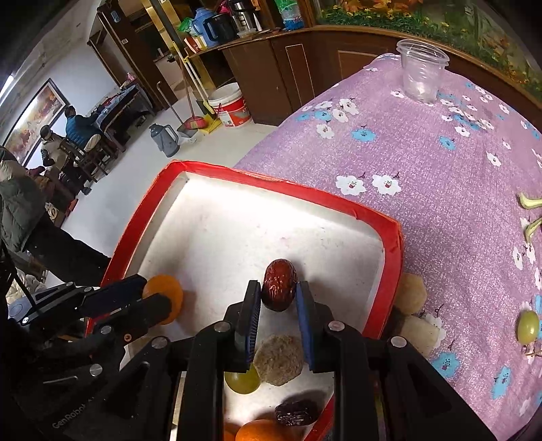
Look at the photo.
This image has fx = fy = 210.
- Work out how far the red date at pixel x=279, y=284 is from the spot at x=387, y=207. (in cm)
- 10.7 cm
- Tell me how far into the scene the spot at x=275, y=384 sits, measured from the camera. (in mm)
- 95 mm
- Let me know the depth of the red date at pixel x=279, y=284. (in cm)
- 11.8 cm
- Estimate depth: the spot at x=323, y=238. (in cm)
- 14.5 cm
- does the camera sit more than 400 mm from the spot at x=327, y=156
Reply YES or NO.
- NO
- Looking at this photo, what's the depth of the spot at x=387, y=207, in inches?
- 6.0 in
